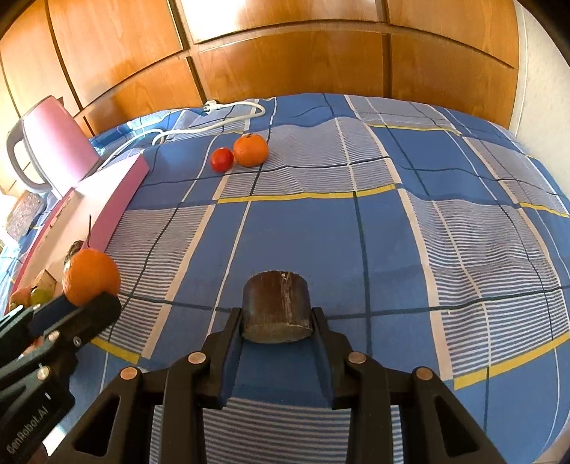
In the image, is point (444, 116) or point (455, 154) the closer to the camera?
point (455, 154)

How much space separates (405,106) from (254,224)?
0.361 m

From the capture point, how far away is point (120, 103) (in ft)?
1.300

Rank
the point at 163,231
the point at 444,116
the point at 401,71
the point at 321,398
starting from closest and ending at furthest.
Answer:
1. the point at 321,398
2. the point at 163,231
3. the point at 444,116
4. the point at 401,71

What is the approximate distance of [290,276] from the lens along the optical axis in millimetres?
106

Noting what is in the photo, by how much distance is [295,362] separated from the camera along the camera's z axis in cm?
10.4

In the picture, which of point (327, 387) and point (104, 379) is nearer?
point (327, 387)

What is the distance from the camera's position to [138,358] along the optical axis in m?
0.109

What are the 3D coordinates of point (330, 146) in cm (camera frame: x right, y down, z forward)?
(5.1, -9.6, 24.2)

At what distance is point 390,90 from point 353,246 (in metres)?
0.411

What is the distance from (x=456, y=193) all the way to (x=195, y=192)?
261mm

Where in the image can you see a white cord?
(220, 123)

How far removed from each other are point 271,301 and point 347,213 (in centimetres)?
10.3

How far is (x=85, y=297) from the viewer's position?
0.086m

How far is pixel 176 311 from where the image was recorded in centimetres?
13.3

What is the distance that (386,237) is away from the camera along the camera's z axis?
150 millimetres

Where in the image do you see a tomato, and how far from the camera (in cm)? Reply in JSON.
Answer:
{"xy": [221, 159], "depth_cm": 23.6}

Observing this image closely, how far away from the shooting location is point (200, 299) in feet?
0.454

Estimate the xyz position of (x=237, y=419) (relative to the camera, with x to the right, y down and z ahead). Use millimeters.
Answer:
(-23, 92, 85)
